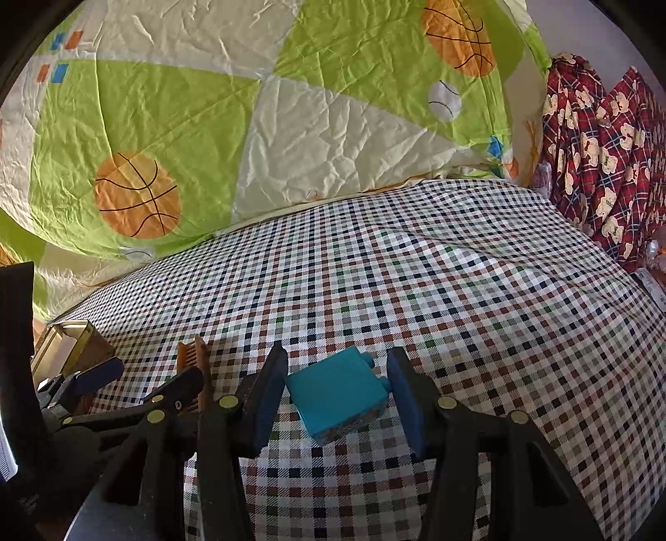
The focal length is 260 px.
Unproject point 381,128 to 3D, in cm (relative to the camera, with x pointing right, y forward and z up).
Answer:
(6.2, 30.0, 21.7)

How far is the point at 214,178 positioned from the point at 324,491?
35.6cm

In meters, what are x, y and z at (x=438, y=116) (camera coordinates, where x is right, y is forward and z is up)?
(0.150, 0.295, 0.251)

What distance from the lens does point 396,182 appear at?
1.147ft

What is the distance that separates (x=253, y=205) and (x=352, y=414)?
32.2 centimetres

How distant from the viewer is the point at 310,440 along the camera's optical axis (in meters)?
0.13

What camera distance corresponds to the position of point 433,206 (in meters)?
0.30

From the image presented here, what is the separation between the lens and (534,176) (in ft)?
1.26

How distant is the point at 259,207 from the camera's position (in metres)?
0.34

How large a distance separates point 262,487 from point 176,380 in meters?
0.08

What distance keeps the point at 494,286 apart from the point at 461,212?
0.429 feet

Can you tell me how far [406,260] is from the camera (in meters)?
0.23

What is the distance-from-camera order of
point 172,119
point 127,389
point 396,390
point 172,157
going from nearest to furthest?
point 396,390
point 127,389
point 172,119
point 172,157

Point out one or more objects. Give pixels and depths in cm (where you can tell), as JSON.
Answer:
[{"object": "red patterned fabric", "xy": [604, 146]}, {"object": "turquoise toy block", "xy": [337, 395], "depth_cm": 9.7}]

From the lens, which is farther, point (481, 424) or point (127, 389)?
point (127, 389)

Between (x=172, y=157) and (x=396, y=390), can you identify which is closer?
(x=396, y=390)

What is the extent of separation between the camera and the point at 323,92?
0.846 feet

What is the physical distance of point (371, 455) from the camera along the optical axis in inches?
4.50
